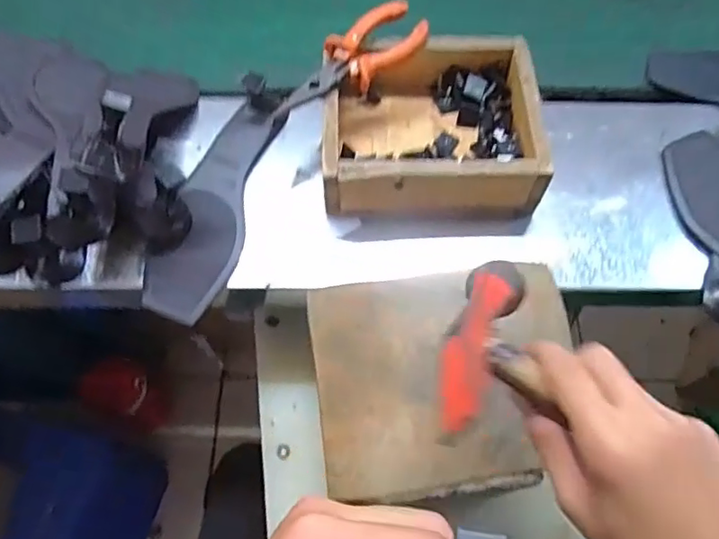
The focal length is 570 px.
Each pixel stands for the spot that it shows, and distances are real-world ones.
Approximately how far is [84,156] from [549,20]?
2.153 ft

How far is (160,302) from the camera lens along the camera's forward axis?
0.455 meters

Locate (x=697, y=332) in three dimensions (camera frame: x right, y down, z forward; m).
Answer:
(0.733, 0.136, 1.225)

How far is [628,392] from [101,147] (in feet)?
1.211

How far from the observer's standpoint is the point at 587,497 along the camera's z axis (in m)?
0.271

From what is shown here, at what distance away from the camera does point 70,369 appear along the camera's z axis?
88.7cm

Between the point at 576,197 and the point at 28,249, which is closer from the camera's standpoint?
the point at 28,249

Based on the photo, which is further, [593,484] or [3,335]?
[3,335]

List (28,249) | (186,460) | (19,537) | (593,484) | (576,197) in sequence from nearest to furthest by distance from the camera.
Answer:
(593,484)
(28,249)
(576,197)
(19,537)
(186,460)

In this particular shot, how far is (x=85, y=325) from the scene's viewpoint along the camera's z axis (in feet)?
2.948

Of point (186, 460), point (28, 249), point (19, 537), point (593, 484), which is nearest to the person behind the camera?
point (593, 484)

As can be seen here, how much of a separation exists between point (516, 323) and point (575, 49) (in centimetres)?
54.2

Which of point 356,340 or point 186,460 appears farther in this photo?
point 186,460

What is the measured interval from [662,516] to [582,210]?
0.309 m

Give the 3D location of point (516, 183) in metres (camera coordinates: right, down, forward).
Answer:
(0.124, -0.068, 0.450)

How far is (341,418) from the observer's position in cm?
38.7

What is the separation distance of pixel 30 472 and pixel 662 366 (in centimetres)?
120.9

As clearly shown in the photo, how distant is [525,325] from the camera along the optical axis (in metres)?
0.414

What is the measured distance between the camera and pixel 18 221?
0.427 m

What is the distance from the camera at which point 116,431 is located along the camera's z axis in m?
0.969

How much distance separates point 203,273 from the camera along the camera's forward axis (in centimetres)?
46.8

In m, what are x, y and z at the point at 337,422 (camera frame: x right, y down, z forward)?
(-0.014, 0.103, 0.387)

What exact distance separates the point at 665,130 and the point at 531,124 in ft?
0.514
